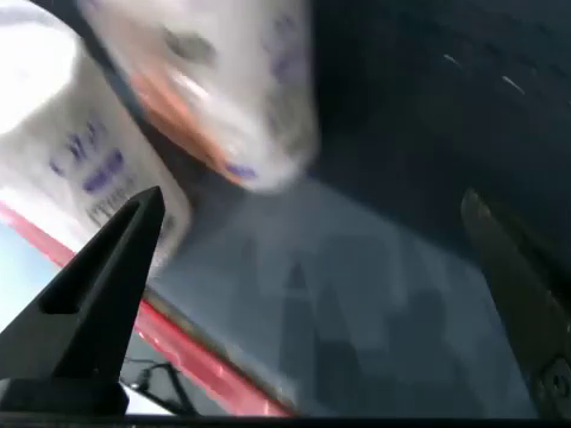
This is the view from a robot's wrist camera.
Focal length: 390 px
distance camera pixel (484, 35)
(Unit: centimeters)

Around 32 cm.

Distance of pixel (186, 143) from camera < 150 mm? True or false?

False

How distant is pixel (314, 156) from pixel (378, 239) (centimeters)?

9 cm or so.

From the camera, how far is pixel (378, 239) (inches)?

Pixel (378, 239) sits about 11 in away.

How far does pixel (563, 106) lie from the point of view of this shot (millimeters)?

Somewhere near 295 mm.

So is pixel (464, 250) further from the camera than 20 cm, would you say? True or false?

True

